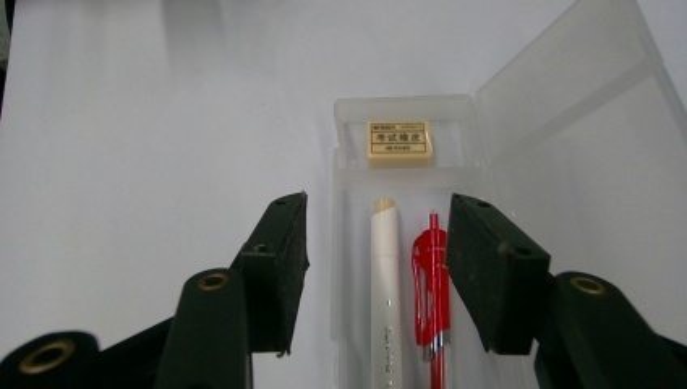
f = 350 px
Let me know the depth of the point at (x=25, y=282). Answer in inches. From the lens, the point at (x=25, y=282) is about 6.9 in away.
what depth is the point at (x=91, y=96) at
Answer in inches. Looking through the camera, the point at (x=91, y=96) is about 8.7 in away.
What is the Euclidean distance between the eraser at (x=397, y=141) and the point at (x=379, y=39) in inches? The actual distance between the eraser at (x=397, y=141) and the point at (x=379, y=39) is close to 3.4 in.
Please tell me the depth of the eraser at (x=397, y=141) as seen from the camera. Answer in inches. Looking through the camera, the eraser at (x=397, y=141) is about 7.0 in away.
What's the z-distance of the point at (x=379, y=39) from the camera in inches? From the lens, the point at (x=379, y=39) is about 8.9 in away.
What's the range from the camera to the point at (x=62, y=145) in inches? From the look of it, the point at (x=62, y=145) is 8.2 in from the camera.
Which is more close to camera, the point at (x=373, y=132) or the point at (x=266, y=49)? When the point at (x=373, y=132) and the point at (x=266, y=49) are compared by distance to the camera, the closer is the point at (x=373, y=132).
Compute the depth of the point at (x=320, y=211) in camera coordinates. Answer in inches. The photo places the point at (x=320, y=211) at a depth of 7.1 in.
